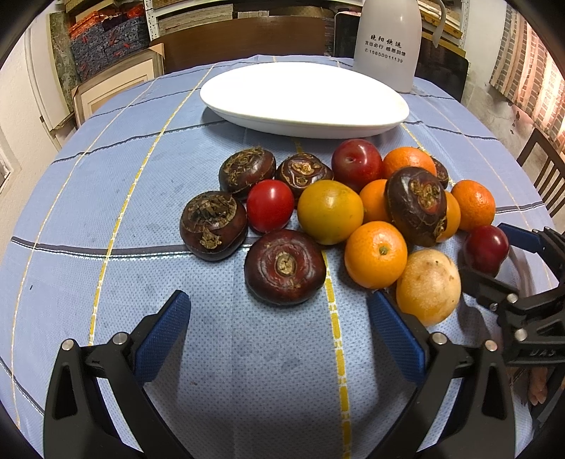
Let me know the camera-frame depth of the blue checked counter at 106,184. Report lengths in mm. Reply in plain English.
173 millimeters or so.
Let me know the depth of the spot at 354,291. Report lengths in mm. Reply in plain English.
116 millimeters or so.
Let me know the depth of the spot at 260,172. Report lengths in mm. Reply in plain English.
137 millimeters or so.
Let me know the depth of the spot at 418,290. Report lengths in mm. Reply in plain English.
88 millimeters or so.
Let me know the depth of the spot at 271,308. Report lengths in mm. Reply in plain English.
111 millimeters or so.
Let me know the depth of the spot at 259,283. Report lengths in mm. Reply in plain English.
100 millimeters or so.
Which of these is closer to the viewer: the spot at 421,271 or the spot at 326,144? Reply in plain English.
The spot at 421,271, I think.
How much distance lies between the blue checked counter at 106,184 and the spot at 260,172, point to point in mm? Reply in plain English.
Approximately 177 millimeters.
